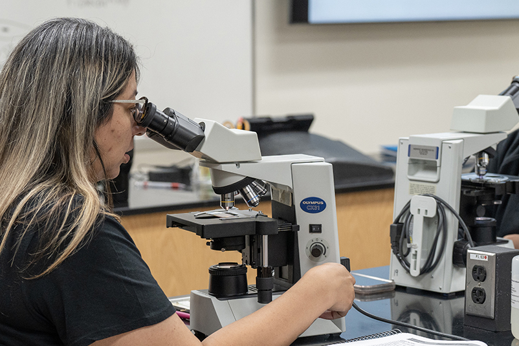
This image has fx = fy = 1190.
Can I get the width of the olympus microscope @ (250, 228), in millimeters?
273mm
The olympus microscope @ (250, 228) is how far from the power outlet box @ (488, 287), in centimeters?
41.0cm
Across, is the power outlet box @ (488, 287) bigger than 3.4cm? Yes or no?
yes
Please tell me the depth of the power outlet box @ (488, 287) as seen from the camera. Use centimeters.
195.9cm
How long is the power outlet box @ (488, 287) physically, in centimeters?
13.9cm
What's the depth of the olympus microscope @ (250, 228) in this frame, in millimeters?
1863mm
